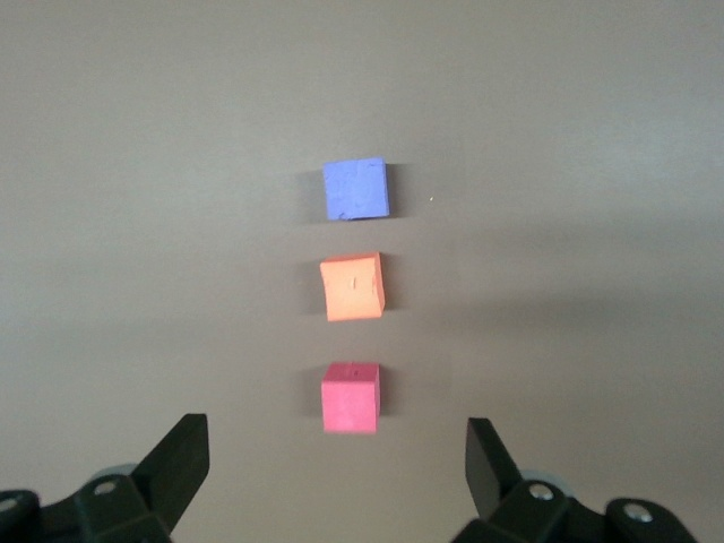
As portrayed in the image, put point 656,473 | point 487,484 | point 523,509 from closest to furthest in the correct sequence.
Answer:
point 523,509 < point 487,484 < point 656,473

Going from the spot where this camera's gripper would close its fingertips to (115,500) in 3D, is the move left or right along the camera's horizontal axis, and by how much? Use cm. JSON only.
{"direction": "left", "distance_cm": 4.6}

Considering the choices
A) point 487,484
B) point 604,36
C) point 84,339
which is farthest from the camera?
point 84,339

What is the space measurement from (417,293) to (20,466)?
608mm

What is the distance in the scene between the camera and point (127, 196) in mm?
536

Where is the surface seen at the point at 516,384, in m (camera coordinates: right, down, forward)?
(0.181, 0.130, 0.526)

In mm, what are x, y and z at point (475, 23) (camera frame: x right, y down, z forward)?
(118, -272, 467)

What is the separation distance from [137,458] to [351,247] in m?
0.416

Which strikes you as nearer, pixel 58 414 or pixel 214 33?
pixel 214 33

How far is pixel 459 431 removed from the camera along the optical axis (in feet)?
1.781

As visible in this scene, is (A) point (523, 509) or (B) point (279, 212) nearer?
(A) point (523, 509)

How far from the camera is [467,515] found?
56.0 cm

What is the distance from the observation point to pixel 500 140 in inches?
19.05

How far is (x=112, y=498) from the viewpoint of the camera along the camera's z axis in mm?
99

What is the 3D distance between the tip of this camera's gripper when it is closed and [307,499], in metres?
0.481

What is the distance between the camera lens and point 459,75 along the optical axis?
1.566ft

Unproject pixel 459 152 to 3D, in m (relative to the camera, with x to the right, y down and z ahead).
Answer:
(0.106, -0.139, 0.490)

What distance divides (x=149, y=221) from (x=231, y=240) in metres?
0.106

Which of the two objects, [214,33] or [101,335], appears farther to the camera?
[101,335]

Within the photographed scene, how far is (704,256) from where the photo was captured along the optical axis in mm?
482

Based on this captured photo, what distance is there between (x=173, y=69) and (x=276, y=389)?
404mm

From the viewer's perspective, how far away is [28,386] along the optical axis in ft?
1.943

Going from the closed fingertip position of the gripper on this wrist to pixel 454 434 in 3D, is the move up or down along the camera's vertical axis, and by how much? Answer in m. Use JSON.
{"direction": "down", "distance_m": 0.135}

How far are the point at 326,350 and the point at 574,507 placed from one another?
1.485ft

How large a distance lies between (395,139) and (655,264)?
0.324 m

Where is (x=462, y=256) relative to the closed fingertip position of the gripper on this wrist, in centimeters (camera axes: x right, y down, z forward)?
(12.2, -8.6, 34.5)

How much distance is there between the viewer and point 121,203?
1.766 feet
